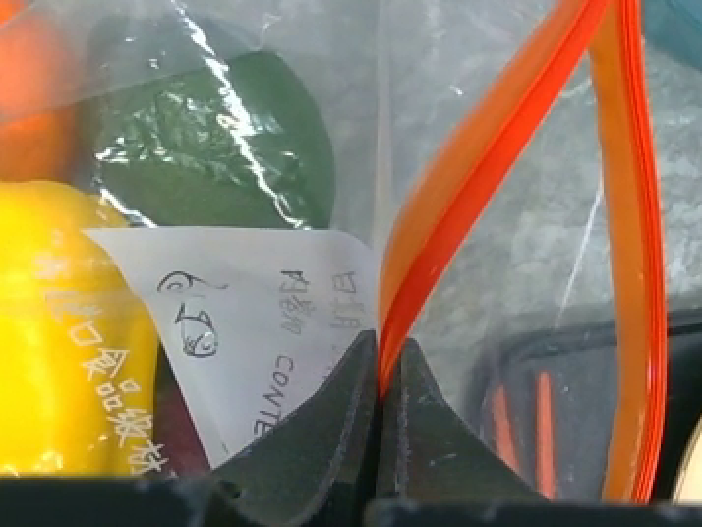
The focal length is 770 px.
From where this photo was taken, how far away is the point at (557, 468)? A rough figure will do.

381 millimetres

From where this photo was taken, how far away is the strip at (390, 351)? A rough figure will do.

132 millimetres

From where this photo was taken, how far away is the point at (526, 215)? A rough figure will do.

372 millimetres

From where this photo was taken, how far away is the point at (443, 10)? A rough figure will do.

349 millimetres

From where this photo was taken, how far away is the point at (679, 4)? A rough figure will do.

325 millimetres

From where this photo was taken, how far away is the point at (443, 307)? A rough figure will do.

354 millimetres

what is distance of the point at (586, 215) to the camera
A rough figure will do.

389 millimetres

